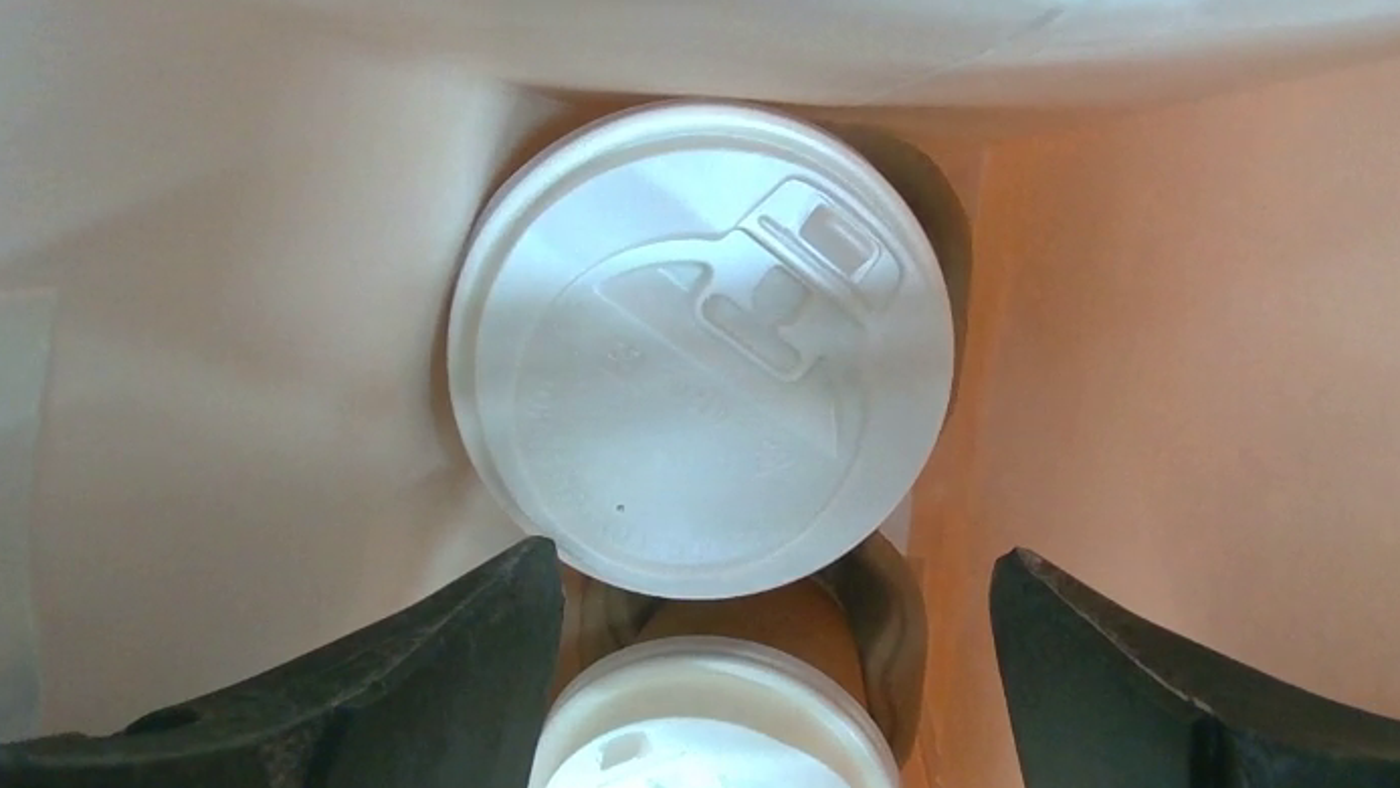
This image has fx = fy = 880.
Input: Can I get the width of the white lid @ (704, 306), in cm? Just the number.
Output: 8.2
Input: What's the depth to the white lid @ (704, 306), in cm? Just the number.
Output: 13.8
